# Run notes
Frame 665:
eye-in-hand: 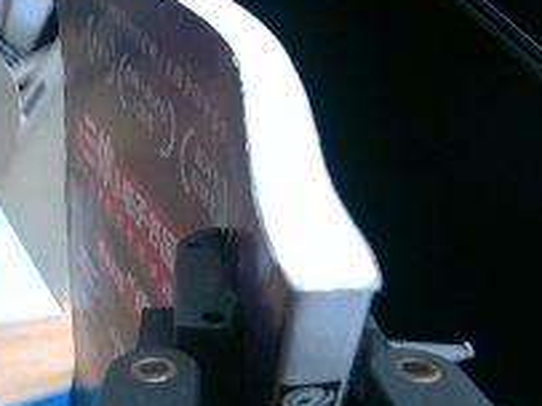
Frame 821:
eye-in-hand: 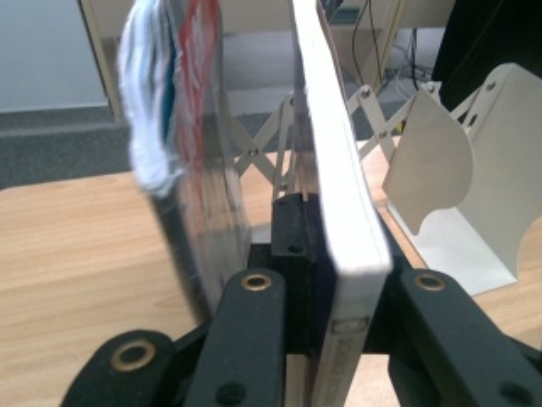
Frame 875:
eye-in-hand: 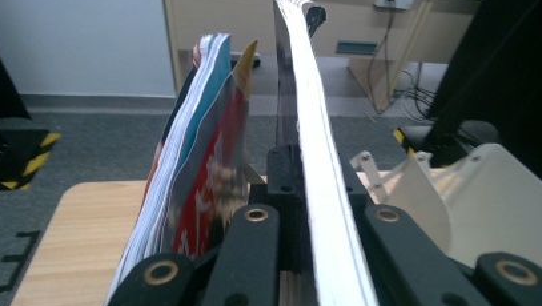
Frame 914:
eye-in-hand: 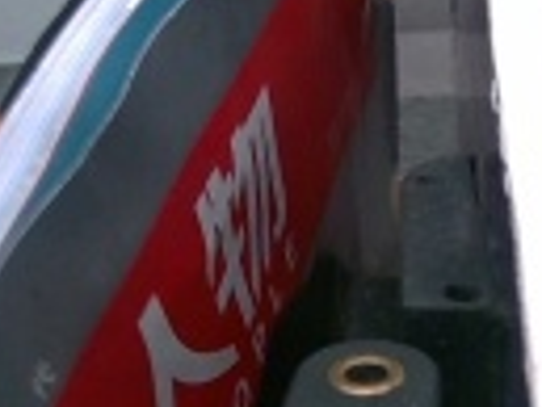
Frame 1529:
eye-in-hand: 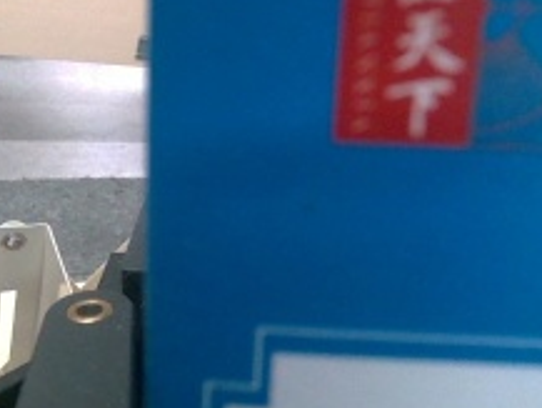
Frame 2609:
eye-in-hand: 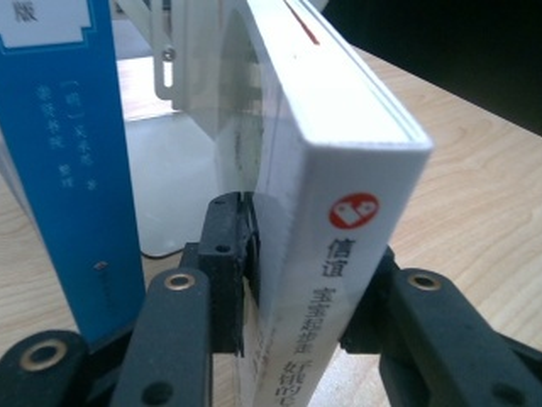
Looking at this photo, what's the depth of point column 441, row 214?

25.4 cm

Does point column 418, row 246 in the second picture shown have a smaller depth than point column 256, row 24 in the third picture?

Yes

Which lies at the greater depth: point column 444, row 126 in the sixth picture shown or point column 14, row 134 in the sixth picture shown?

Point column 444, row 126 in the sixth picture shown

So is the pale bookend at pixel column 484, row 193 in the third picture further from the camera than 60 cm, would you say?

No

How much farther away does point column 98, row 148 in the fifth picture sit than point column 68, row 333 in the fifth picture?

162.3 cm

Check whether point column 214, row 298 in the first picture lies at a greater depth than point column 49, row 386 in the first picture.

No

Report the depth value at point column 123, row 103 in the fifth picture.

197.8 cm

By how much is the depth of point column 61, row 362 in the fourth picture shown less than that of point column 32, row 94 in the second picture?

130.2 cm

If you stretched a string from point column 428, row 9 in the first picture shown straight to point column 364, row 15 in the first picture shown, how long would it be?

13.9 cm

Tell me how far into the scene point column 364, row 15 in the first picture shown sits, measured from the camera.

133.8 cm

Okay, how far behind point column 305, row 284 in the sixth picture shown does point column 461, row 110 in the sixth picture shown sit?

32.4 cm

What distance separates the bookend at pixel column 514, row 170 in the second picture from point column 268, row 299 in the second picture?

38.1 cm

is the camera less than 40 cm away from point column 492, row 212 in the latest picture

Yes

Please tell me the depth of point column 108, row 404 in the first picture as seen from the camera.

6.2 cm

